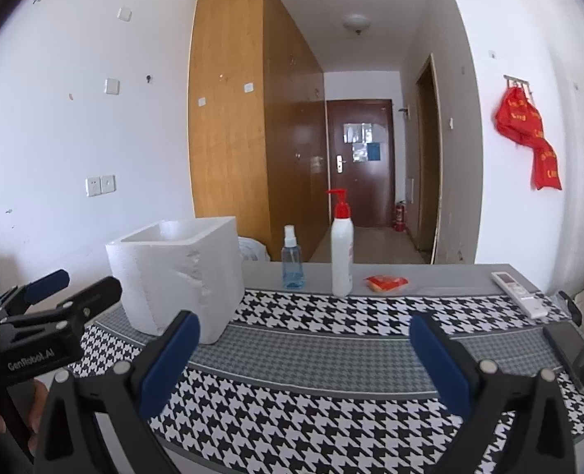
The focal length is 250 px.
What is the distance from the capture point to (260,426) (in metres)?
0.206

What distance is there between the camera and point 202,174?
5.374ft

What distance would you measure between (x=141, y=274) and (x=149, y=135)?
4.258ft

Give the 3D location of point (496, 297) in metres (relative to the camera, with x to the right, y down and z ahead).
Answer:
(0.405, 0.120, 0.369)

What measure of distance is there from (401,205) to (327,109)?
1.884 metres

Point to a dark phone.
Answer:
(575, 356)

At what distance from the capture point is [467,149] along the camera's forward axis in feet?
4.020

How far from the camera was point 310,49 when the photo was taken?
2534mm

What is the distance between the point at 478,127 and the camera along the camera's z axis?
101.4 cm

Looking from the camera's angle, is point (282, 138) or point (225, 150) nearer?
point (225, 150)

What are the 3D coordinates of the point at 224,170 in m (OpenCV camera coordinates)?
(-0.446, -0.437, 1.583)

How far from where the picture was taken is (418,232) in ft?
8.800

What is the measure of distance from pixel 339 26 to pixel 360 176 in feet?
7.479

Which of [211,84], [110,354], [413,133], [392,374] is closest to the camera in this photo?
[392,374]

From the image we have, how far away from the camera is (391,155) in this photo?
350.3cm

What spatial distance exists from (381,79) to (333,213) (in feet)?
7.755

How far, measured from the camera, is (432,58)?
150.2 centimetres

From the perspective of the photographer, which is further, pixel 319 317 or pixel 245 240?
pixel 245 240

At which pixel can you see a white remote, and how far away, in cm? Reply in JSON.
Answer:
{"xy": [517, 294], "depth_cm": 33.0}
